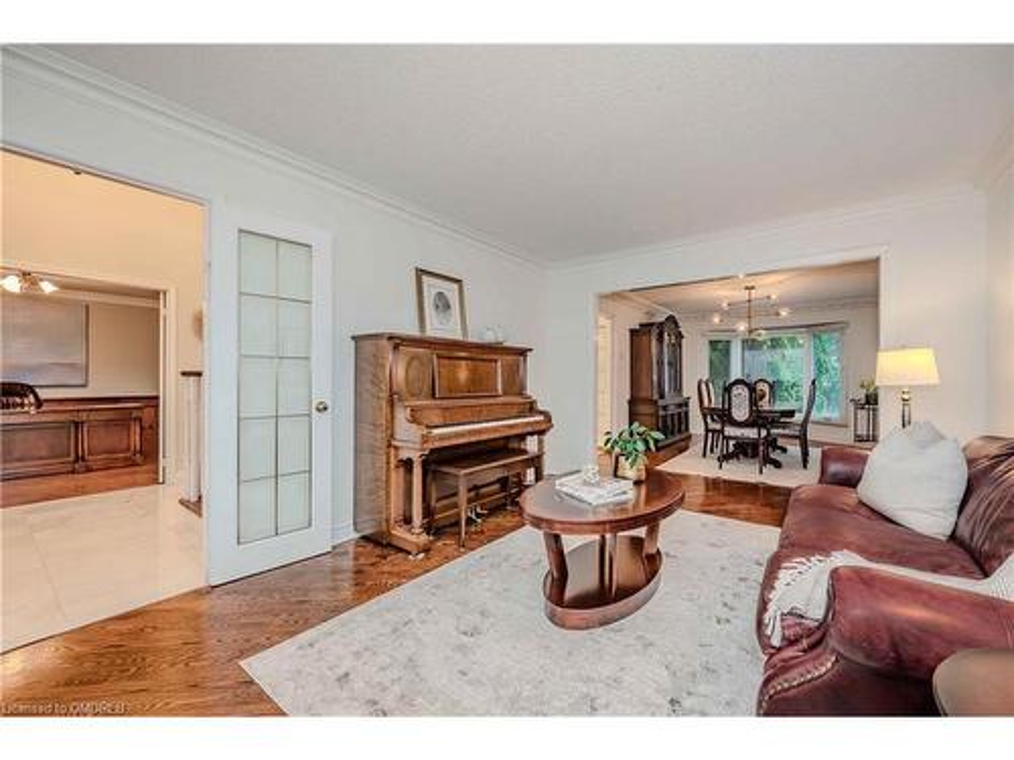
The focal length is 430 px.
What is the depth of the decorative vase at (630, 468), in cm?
240.8
